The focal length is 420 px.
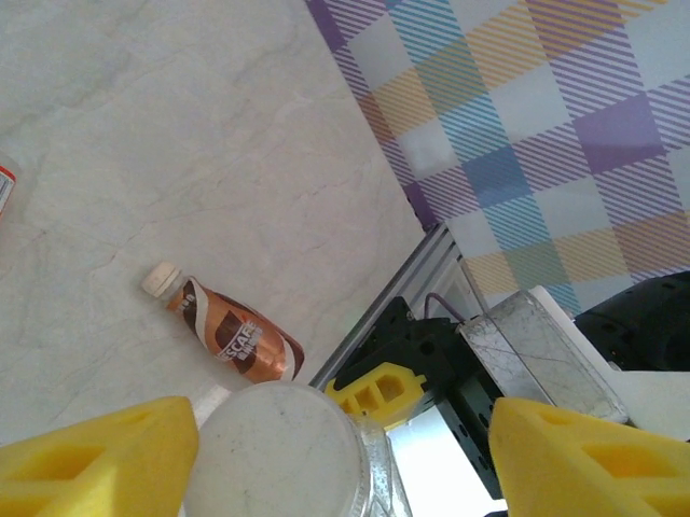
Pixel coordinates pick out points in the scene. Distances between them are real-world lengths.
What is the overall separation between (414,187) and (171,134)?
0.467 meters

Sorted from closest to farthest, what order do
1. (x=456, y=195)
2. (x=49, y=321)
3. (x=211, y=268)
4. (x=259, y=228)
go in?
1. (x=49, y=321)
2. (x=211, y=268)
3. (x=259, y=228)
4. (x=456, y=195)

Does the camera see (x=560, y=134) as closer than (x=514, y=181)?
Yes

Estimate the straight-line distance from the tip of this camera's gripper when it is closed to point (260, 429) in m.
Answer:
0.019

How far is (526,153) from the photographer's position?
64.6cm

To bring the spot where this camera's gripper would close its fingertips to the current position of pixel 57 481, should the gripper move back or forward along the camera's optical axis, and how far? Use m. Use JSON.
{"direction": "back", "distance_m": 0.034}

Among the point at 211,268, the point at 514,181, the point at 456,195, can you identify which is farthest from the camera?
the point at 456,195

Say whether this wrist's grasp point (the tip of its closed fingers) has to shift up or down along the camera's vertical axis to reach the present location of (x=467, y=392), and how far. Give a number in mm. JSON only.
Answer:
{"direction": "down", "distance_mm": 22}

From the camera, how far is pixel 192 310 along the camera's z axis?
37.6 cm

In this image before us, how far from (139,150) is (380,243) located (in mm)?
354

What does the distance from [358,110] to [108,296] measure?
1.527ft

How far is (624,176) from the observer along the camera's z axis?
592mm

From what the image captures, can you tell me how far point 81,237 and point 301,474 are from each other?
13.56 inches

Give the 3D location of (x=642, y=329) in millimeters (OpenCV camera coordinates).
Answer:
(133, 30, 184)

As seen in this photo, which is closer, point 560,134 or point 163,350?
point 163,350

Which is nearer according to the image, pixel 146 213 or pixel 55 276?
pixel 55 276

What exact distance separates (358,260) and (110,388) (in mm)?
346

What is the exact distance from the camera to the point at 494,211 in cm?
72.3

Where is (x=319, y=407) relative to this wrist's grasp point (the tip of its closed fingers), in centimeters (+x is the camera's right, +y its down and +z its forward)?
(-0.5, -0.1, 0.6)

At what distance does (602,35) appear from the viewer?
52.3 centimetres

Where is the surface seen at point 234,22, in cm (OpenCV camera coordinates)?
(-12.9, -29.5, 52.0)

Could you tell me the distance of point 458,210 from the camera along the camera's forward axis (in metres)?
0.758

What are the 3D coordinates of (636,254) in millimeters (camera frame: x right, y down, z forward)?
(456, -8, 641)

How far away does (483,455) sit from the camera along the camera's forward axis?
0.192m

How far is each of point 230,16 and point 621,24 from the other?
18.80 inches

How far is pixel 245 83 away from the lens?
20.24 inches

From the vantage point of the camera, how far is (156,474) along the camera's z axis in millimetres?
75
